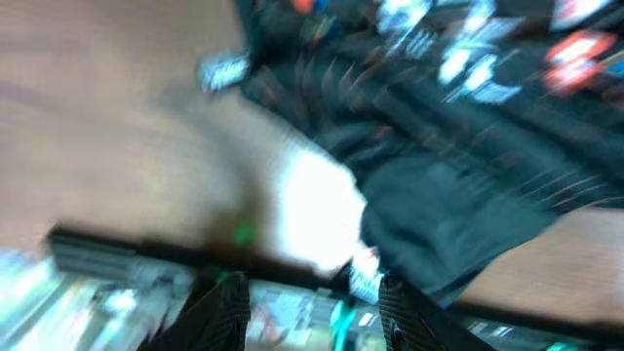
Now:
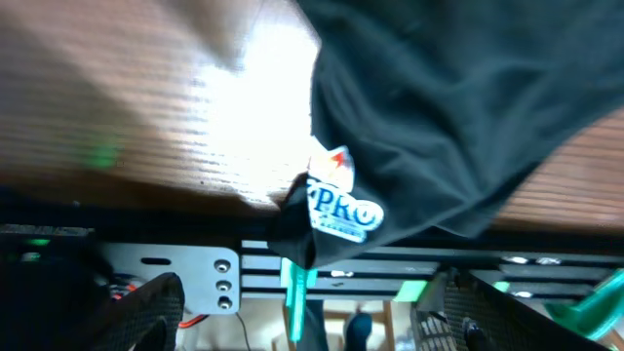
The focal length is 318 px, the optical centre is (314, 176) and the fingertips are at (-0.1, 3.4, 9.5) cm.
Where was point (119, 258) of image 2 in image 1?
[257, 288]
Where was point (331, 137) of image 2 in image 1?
[368, 242]
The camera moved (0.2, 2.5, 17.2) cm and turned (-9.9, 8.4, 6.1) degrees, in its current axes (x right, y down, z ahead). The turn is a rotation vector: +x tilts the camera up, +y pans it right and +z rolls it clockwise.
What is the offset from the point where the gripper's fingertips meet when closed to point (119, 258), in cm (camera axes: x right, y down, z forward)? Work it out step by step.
Match in image 1: (257, 288)
Lens distortion: small
With the camera's turn undone = (257, 288) rotated by (9.9, -8.4, -6.1) degrees = (220, 240)
Parallax in x = 220 - 119 = 101 px
Pixels from centre = 220 - 314 = -94 px
Depth = (focal length × move right - pixels from centre × move ahead) / parallax = (318 × 0.2 - (-94) × 17.2) / 101 = (63.6 - (-1616.8)) / 101 = 1680.4 / 101 = 16.6 cm
Right of the camera ≈ -10.3 cm
Down from the camera ≈ 4.4 cm
From the fingertips = (right, down, depth) - fingertips = (-10.3, 4.4, 16.6) - (-0.1, 3.4, 9.5) = (-10.2, 1.0, 7.1) cm
Between the fingers? no
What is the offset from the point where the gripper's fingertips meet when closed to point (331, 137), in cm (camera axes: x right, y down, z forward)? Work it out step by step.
Match in image 1: (368, 242)
Lens distortion: small
With the camera's turn undone = (368, 242) rotated by (9.9, -8.4, -6.1) degrees = (324, 182)
Parallax in y = 182 - 137 = 45 px
Pixels from centre = 182 - 176 = 6 px
Depth = (focal length × move down - pixels from centre × move ahead) / parallax = (318 × 2.5 - 6 × 17.2) / 45 = (795 - 103.2) / 45 = 691.8 / 45 = 15.4 cm
Right of the camera = (x - centre x) × depth / focal length = (331 - 314) × 15.4 / 318 = 0.8 cm
Down from the camera = (y - centre y) × depth / focal length = (137 - 176) × 15.4 / 318 = -1.9 cm
From the fingertips = (right, down, depth) - fingertips = (0.8, -1.9, 15.4) - (-0.1, 3.4, 9.5) = (0.9, -5.3, 5.9) cm
Between the fingers? no
